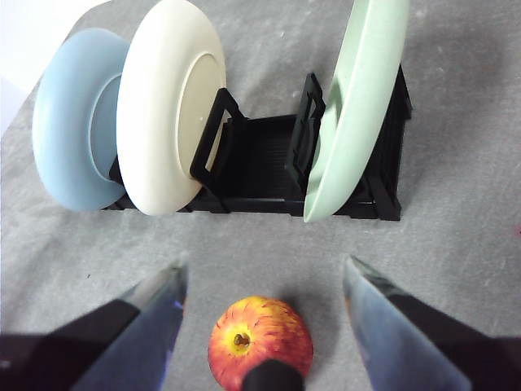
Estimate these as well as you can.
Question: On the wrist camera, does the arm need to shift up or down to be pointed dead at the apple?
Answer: down

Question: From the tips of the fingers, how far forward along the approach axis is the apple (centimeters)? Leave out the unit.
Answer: 7.8

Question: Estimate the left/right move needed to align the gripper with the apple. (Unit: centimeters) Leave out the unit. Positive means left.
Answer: 0.5

